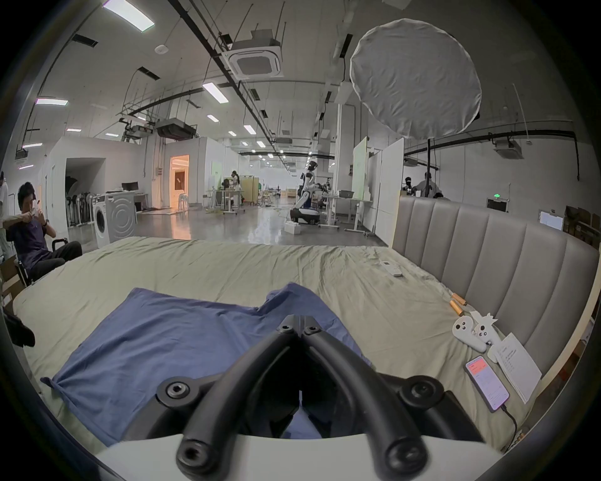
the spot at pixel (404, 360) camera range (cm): 28.9
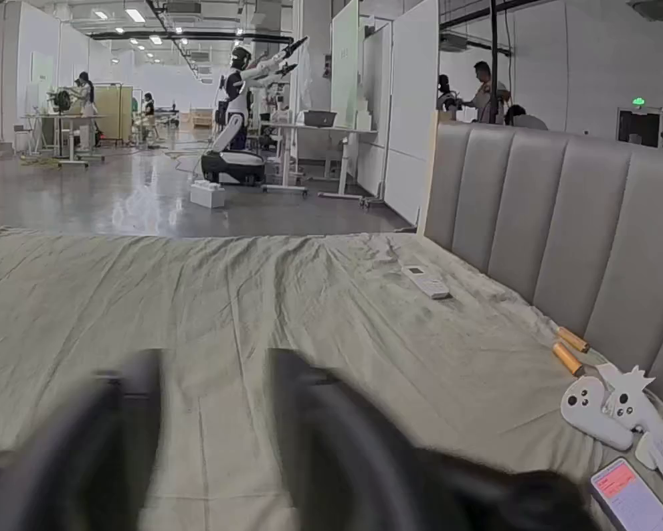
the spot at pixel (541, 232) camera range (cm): 73.9
